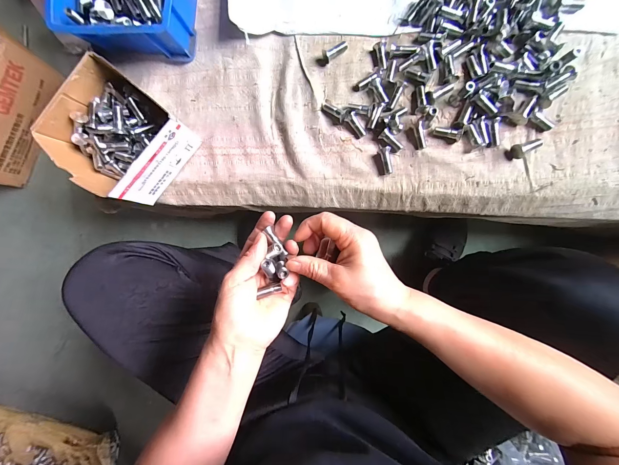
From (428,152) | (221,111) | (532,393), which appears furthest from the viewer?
(221,111)

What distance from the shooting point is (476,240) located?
65.5 centimetres

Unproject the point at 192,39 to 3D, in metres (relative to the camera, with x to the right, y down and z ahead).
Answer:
(-0.177, -0.291, 0.412)

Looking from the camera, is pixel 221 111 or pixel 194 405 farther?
pixel 221 111

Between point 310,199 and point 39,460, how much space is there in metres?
1.119

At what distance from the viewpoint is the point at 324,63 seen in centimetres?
39.6

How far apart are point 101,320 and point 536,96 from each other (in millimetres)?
626

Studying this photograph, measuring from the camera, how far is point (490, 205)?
386 mm

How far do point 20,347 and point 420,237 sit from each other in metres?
1.171

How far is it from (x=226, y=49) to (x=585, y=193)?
544mm

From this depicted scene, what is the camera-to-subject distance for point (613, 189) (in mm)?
356

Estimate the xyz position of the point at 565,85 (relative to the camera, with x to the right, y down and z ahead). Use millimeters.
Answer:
(329, -189, 350)

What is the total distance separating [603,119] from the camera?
0.356 metres

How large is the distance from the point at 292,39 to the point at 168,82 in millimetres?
204

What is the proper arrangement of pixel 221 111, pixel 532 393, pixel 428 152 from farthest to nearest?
1. pixel 221 111
2. pixel 428 152
3. pixel 532 393

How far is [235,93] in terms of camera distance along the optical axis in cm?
41.1

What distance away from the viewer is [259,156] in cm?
40.7

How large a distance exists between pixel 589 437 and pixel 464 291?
9.26 inches

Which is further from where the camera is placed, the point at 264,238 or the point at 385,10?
the point at 385,10

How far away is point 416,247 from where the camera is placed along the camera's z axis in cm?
63.5

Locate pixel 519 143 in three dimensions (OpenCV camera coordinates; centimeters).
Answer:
(27.7, -11.7, 36.0)

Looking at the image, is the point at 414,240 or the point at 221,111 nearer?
the point at 221,111

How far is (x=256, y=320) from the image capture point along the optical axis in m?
0.261
